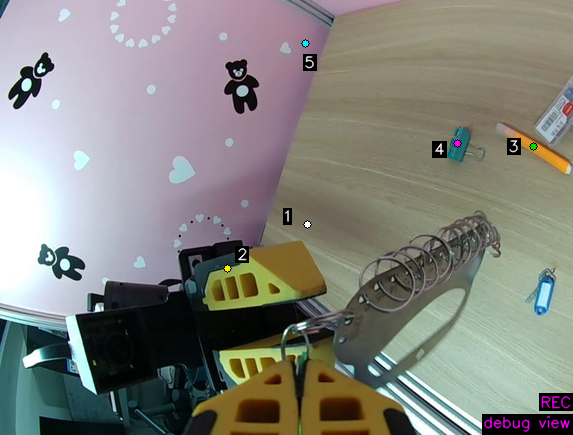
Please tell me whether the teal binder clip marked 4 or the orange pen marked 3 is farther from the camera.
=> The teal binder clip.
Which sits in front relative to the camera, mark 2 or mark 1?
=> Mark 2.
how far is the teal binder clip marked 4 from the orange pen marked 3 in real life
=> 0.125 m.
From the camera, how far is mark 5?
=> 0.774 m.
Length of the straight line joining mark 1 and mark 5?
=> 0.552 m.
